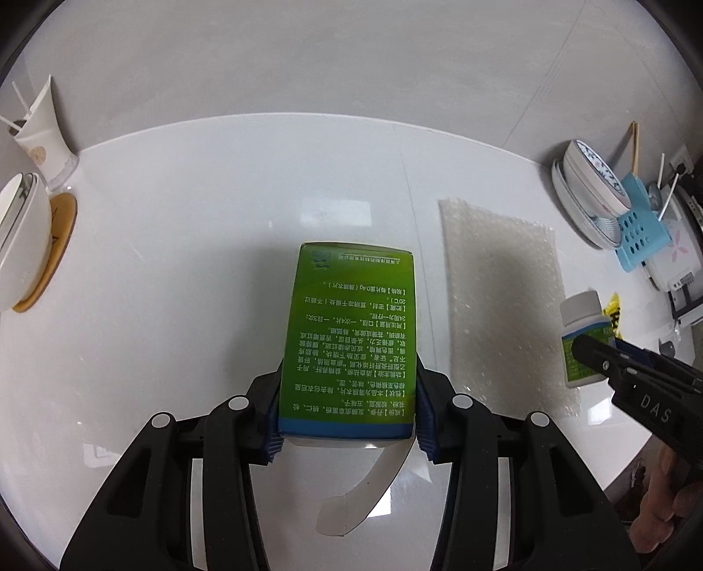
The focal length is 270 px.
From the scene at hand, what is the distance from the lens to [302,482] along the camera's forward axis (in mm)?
153

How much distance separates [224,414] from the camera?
69 mm

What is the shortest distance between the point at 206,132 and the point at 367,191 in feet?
0.764

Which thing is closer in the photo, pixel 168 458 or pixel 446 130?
pixel 168 458

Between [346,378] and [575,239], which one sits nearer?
[346,378]

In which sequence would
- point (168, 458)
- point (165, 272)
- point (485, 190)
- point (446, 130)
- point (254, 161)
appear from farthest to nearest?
point (446, 130) > point (485, 190) > point (254, 161) > point (165, 272) > point (168, 458)

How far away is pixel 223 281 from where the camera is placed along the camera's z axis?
0.204 meters

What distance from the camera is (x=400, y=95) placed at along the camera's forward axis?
285 mm

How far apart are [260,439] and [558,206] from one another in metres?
0.481

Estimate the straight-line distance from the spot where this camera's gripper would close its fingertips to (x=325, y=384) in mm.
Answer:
46

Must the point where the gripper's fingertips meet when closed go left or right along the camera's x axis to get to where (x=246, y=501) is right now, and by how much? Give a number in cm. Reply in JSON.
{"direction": "left", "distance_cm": 2.3}

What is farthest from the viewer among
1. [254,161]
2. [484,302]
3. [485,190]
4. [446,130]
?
[446,130]

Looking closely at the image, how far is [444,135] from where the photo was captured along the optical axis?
33.6 cm

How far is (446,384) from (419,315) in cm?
13.1

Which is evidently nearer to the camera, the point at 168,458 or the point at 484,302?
the point at 168,458

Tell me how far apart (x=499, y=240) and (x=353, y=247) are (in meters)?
0.232

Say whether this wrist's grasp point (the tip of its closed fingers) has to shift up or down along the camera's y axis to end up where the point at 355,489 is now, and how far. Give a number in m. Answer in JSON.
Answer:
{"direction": "down", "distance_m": 0.109}

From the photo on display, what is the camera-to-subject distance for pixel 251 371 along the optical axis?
0.591 ft

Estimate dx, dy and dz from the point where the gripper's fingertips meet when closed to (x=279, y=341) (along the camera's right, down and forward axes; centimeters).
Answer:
(-5.1, 0.4, 6.2)

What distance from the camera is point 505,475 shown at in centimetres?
16.6

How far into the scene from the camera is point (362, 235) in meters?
0.239

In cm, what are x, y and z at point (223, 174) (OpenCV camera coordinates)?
(-13.4, -12.3, 24.9)

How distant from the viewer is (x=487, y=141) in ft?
1.129

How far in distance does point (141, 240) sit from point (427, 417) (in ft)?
0.910

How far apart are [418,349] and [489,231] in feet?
0.534

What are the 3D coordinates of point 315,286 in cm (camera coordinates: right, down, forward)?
(-1.3, -0.1, 10.0)

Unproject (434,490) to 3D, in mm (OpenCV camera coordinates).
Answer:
(66, 156, 159)
